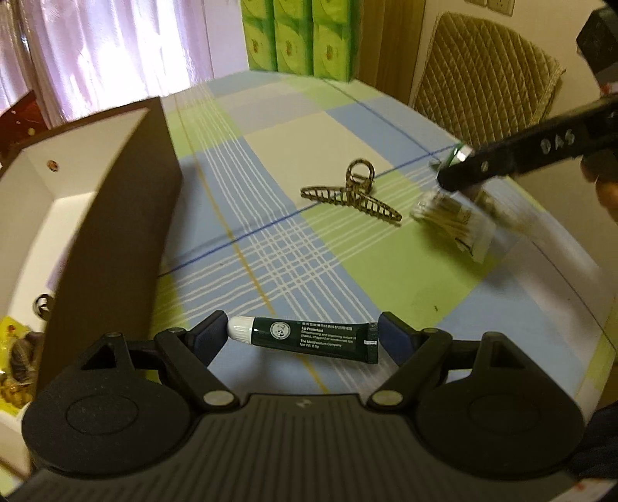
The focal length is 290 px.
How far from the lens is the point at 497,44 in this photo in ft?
1.631

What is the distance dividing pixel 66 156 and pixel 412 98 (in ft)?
3.423

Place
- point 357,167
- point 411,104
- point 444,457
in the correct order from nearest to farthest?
point 444,457
point 357,167
point 411,104

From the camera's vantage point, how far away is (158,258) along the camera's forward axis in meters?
0.257

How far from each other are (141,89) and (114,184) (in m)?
1.335

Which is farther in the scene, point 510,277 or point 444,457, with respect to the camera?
point 510,277

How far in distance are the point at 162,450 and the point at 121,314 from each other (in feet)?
0.566

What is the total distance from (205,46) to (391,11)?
2.992ft

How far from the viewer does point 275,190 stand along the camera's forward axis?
1.062 feet

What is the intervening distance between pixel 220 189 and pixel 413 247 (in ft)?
0.736

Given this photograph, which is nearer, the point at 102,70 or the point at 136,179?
the point at 136,179

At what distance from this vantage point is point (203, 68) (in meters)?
1.175

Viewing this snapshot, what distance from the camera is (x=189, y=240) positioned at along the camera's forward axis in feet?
0.924

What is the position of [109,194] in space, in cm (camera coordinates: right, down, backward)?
(-13.9, -3.7, -17.0)

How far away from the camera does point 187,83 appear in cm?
119.5

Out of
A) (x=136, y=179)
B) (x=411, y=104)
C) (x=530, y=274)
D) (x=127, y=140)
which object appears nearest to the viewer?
(x=127, y=140)

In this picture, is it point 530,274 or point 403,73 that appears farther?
point 403,73

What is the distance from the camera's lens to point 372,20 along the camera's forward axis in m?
0.621

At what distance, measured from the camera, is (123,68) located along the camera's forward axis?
37.37 inches

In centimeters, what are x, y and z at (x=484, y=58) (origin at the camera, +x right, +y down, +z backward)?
(50.5, -52.7, -55.6)

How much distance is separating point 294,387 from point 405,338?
0.416ft

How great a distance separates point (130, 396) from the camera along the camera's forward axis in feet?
0.178

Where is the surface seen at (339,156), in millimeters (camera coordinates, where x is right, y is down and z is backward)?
(46, -117, -363)
